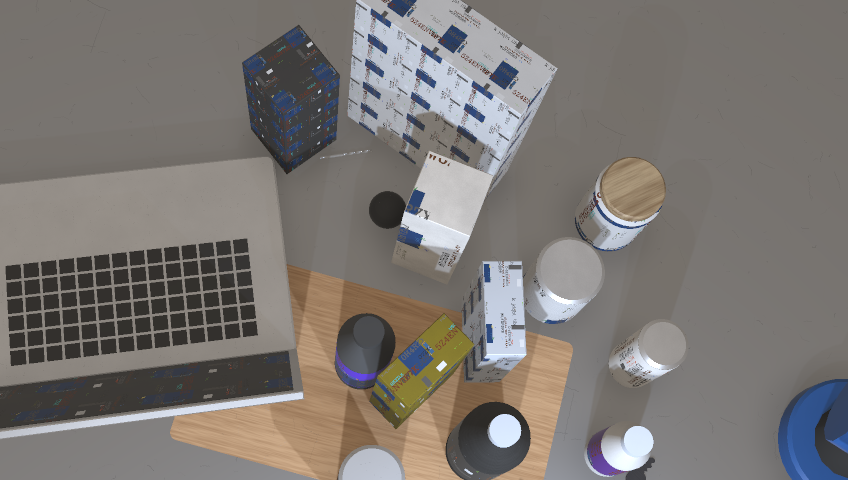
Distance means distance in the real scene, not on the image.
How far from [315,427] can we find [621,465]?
1.085 ft

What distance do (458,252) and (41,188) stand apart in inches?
18.87

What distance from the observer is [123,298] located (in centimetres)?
129.0

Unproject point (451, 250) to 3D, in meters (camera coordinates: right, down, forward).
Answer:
(0.028, 0.011, 1.212)

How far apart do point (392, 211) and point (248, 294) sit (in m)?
0.18

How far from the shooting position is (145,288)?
1295 millimetres

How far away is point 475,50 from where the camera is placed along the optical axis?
1098 millimetres

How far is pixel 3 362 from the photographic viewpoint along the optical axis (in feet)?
4.14

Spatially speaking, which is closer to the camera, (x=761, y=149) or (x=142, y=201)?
(x=142, y=201)

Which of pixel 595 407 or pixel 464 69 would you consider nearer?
pixel 464 69

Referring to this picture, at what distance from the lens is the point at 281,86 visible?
46.66 inches

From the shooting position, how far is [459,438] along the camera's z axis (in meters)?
1.17

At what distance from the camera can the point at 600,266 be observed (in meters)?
1.25

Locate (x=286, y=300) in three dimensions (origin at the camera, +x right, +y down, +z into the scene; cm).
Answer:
(-15.2, 6.7, 130.7)

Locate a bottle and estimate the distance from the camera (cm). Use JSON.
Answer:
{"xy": [488, 442], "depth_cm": 112.4}

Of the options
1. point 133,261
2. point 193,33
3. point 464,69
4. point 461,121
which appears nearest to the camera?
point 464,69

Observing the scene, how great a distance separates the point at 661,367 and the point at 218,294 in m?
0.48

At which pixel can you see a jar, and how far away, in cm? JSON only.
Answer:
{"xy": [620, 203], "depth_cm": 124.8}

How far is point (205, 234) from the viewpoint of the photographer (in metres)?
1.32
